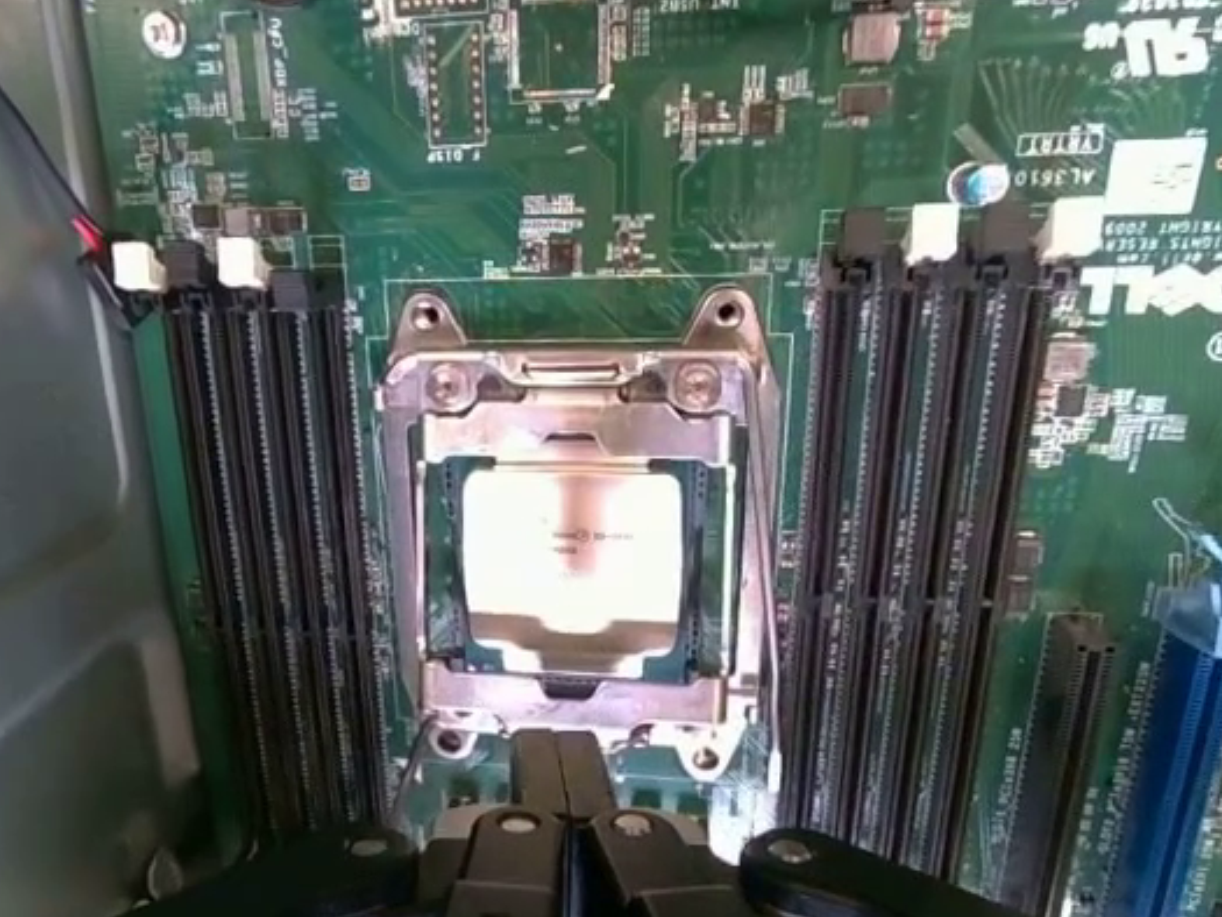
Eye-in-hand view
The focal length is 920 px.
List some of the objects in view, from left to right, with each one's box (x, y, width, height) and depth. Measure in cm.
- black expansion slot: [158, 272, 226, 566]; 18.9 cm
- black RAM slot: [307, 310, 79, 509]; 19.0 cm
- metal CPU socket bracket: [377, 286, 403, 494]; 16.7 cm
- black RAM slot: [780, 261, 86, 563]; 16.1 cm
- black RAM slot: [822, 265, 74, 573]; 18.4 cm
- black RAM slot: [896, 277, 82, 591]; 16.6 cm
- black expansion slot: [901, 202, 151, 675]; 15.5 cm
- black RAM slot: [938, 256, 112, 621]; 15.6 cm

